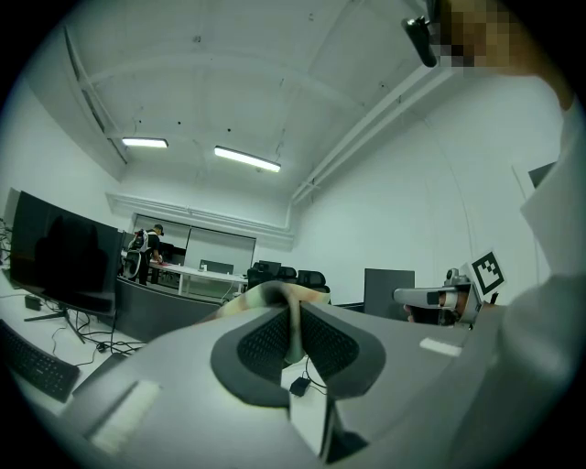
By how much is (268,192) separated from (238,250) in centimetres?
178.6

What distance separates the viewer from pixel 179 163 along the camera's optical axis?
281.7 centimetres

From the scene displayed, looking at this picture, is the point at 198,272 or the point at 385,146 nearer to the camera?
the point at 385,146

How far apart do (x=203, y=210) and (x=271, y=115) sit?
2306 millimetres

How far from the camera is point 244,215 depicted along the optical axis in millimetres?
3447

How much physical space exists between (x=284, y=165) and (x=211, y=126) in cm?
171.0

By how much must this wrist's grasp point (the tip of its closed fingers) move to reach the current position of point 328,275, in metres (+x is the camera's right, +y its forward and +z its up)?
(0.577, 2.057, -0.635)

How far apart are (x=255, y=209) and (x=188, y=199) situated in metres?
1.80

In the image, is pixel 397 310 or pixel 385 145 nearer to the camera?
pixel 397 310

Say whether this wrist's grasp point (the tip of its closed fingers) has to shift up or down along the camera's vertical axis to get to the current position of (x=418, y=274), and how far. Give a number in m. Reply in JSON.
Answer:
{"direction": "down", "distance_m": 0.316}

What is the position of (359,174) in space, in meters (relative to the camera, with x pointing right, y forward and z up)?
(1.062, 1.968, 0.938)

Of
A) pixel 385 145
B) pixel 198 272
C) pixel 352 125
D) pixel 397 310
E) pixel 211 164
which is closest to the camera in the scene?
pixel 397 310

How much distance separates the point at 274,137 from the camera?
2.29 m

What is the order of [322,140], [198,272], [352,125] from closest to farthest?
[352,125] < [322,140] < [198,272]

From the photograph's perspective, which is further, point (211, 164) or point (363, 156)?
point (211, 164)

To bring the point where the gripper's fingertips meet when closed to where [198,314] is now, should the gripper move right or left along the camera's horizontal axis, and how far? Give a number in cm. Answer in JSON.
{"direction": "left", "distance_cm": 36.9}

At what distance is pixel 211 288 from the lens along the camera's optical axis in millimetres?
3045

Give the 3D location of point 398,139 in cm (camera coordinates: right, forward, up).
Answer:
(137.0, 130.8, 121.2)

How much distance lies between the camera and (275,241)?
3739 millimetres

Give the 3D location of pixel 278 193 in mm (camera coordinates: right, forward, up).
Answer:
(-395, 3852, 1141)

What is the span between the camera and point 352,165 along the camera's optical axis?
2142 millimetres

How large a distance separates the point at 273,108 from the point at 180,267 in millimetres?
3686

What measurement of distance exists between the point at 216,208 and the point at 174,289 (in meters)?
2.39

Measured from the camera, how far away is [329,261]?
2.23 meters

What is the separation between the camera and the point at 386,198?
4.733 ft

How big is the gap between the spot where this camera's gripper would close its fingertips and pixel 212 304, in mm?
517

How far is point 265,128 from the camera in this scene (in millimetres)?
2104
